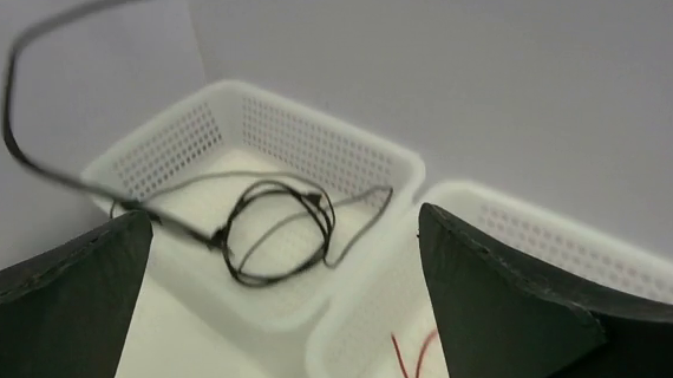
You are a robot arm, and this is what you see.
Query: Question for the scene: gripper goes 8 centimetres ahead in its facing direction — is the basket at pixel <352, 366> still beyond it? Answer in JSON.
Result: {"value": false}
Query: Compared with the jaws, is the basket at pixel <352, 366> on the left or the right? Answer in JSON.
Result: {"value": "right"}
